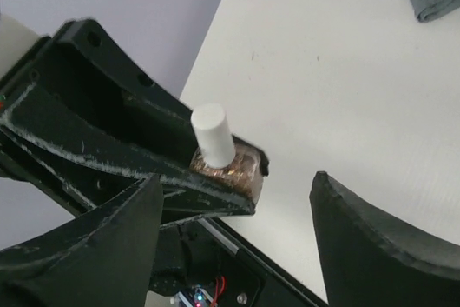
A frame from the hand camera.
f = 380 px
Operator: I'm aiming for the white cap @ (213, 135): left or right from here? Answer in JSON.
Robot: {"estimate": "left"}
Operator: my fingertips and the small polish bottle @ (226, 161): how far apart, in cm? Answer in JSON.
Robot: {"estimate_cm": 3.3}
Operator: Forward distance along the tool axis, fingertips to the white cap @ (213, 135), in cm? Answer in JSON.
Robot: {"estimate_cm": 2.4}
